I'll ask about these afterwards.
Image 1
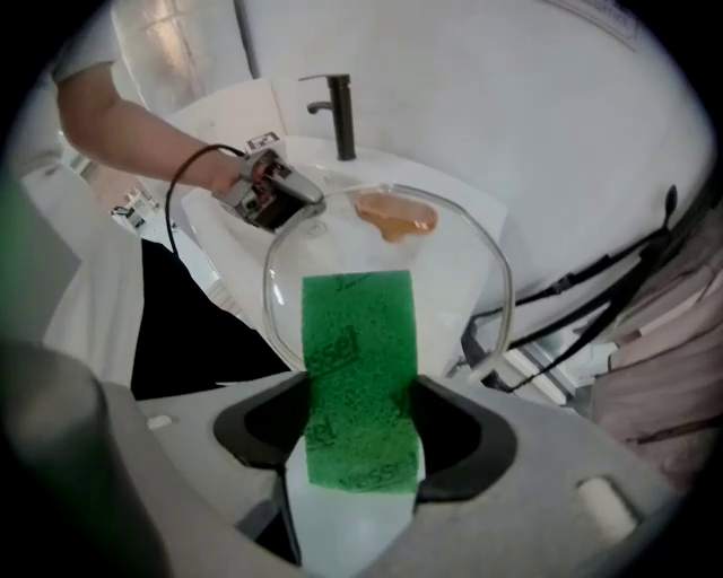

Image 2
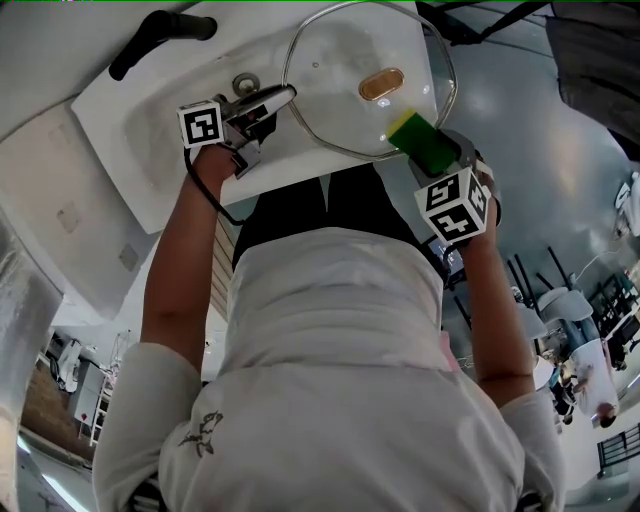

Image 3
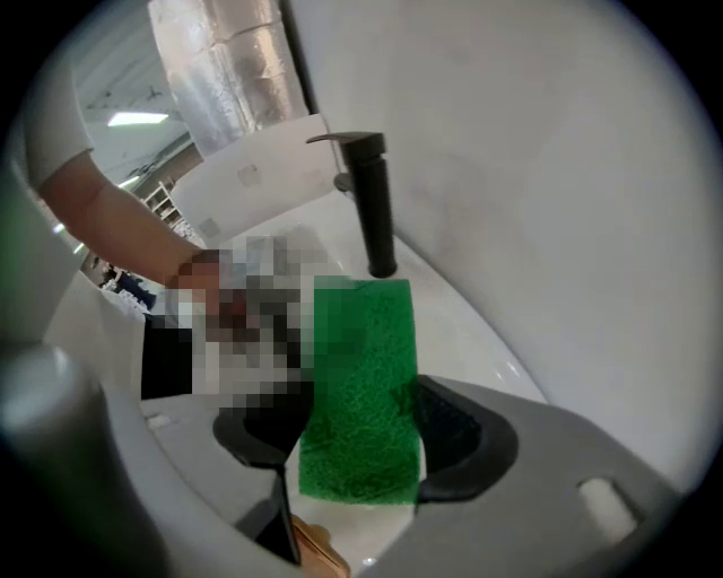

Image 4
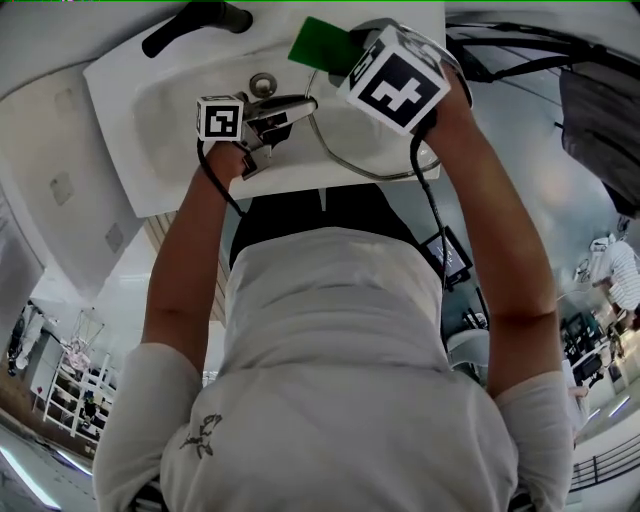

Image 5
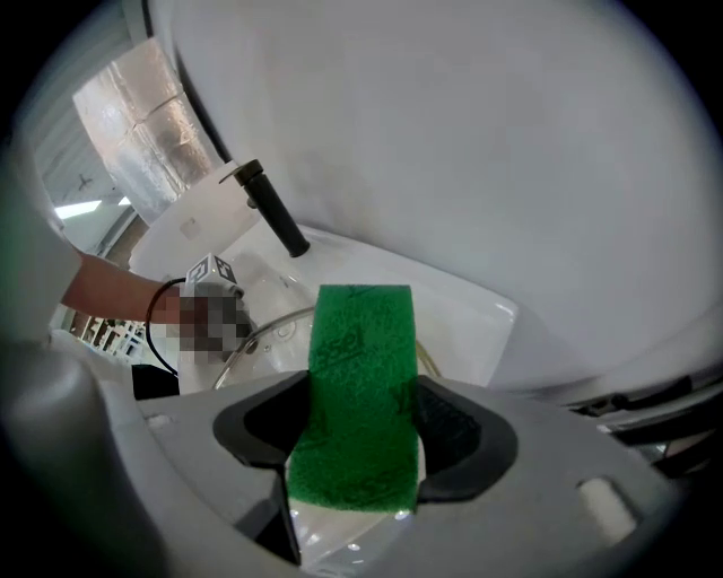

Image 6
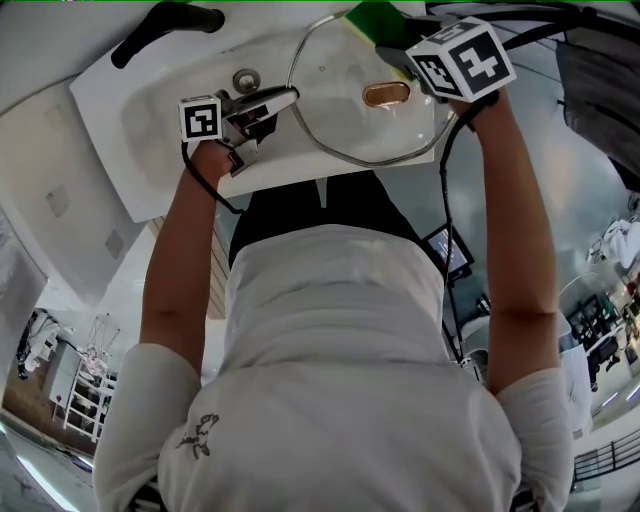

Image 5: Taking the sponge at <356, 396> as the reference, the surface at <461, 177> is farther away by 2.5 cm.
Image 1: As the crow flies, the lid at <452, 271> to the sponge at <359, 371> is 16.8 cm.
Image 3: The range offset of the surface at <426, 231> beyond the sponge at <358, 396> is 14.4 cm.
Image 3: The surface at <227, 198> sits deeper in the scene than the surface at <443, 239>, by 19.0 cm.
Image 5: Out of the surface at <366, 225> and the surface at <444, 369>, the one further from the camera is the surface at <366, 225>.
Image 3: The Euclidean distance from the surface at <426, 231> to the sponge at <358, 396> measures 22.4 cm.
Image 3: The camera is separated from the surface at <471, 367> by 15.2 cm.
